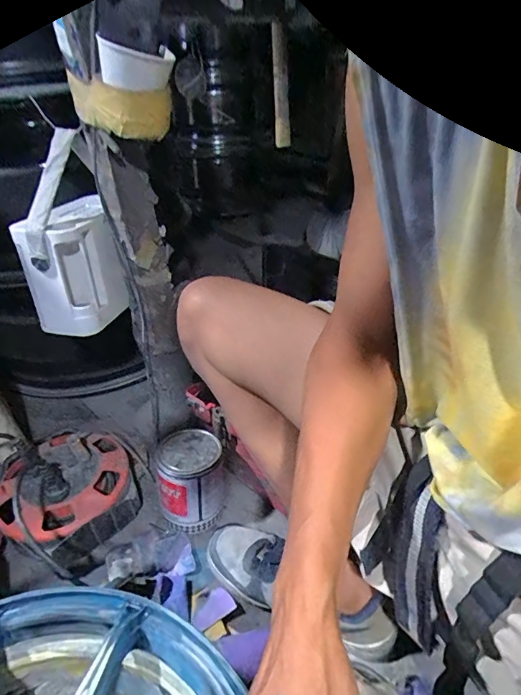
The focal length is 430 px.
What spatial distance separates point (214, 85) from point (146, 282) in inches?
38.16

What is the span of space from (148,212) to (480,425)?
0.497 m

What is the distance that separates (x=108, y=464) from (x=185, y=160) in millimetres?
1115

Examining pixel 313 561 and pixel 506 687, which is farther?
pixel 506 687

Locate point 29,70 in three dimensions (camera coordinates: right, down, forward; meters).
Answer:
(-0.392, -0.471, 0.729)

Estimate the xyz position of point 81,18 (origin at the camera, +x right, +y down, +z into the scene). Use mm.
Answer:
(-193, -356, 464)

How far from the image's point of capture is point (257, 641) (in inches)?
20.72

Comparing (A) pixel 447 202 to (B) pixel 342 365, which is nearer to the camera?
(A) pixel 447 202

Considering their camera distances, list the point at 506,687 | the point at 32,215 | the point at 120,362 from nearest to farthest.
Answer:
the point at 506,687, the point at 32,215, the point at 120,362

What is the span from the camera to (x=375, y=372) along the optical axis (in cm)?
37.8

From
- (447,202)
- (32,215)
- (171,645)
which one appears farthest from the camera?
(32,215)

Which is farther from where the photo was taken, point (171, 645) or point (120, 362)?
point (120, 362)

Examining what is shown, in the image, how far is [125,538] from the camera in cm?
67.5

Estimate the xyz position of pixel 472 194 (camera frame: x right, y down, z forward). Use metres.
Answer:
(0.111, -0.080, 0.225)

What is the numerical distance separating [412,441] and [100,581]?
0.503 m

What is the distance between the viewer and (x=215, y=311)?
50.5 cm

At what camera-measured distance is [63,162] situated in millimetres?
556

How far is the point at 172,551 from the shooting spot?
64.0 centimetres

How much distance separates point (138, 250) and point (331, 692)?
0.541 meters

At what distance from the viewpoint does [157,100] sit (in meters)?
0.489

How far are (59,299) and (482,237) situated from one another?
0.526 meters

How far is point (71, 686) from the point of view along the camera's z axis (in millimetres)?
458

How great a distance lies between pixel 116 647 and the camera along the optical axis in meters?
0.373
